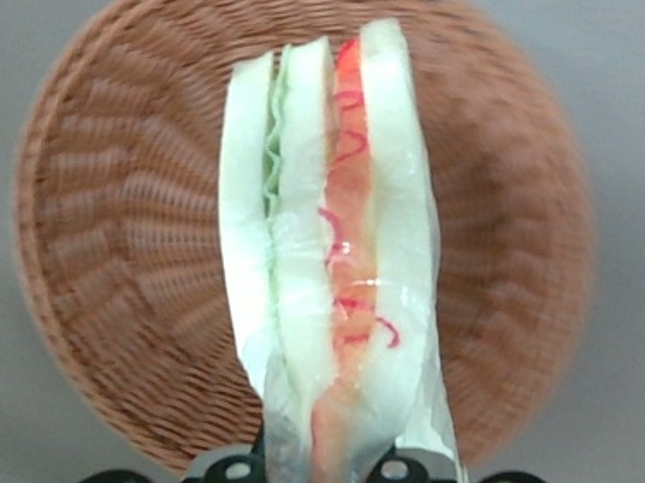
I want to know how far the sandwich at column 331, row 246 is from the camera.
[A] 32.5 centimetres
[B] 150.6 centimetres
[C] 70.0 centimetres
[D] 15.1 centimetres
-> [D] 15.1 centimetres
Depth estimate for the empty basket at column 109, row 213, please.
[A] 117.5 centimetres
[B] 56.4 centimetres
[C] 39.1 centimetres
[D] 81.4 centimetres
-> [C] 39.1 centimetres
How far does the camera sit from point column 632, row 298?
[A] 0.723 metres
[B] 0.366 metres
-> [B] 0.366 metres
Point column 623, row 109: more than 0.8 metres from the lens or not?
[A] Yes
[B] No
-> [B] No
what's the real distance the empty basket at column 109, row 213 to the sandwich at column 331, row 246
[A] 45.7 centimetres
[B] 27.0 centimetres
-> [B] 27.0 centimetres
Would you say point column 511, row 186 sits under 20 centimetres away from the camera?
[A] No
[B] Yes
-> [A] No
